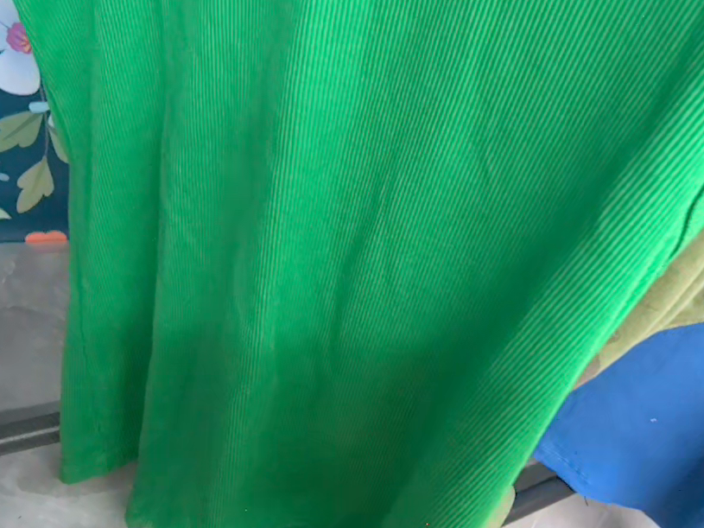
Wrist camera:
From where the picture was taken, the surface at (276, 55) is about 189 millimeters away.
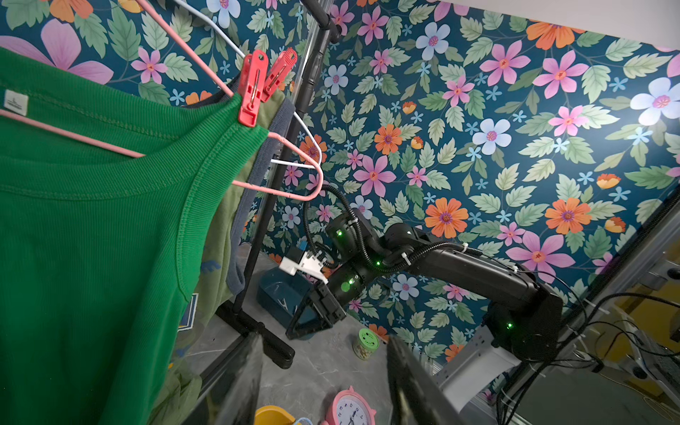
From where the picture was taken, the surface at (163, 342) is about 237 millimeters away.
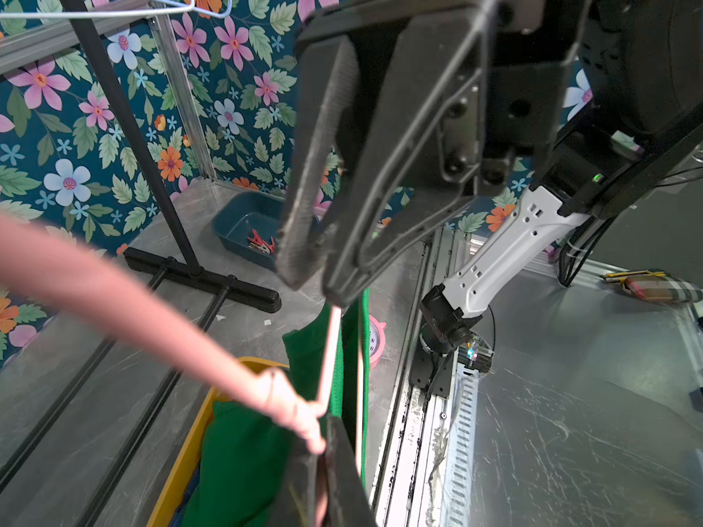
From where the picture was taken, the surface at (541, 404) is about 563 millimeters away.
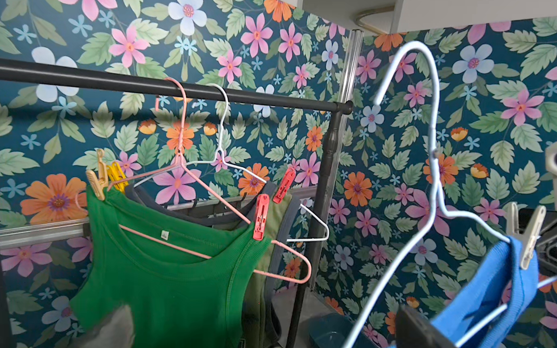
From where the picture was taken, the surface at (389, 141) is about 904 millimeters away.
